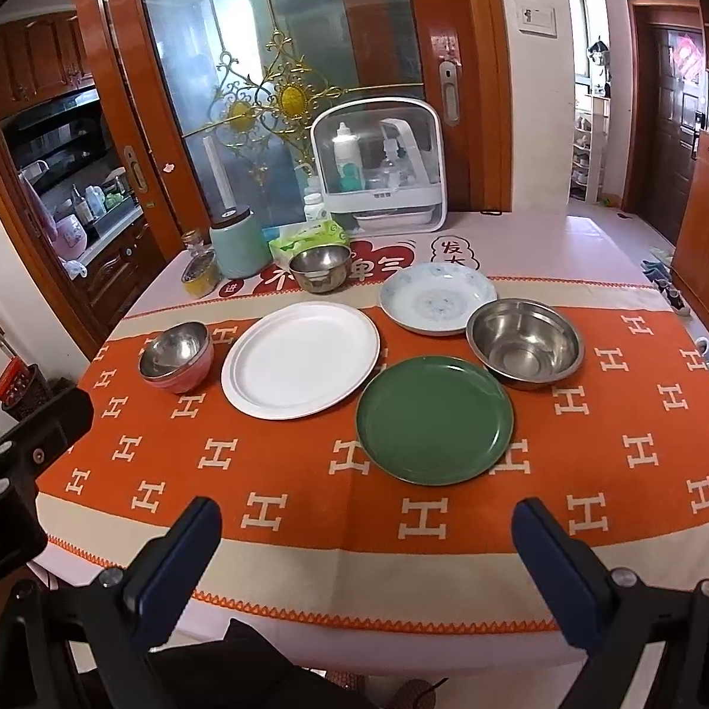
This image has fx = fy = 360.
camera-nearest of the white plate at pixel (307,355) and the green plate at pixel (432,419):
The green plate
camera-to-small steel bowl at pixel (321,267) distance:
61.2 cm
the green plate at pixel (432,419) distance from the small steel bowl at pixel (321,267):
36.3 cm
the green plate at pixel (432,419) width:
17.7 cm
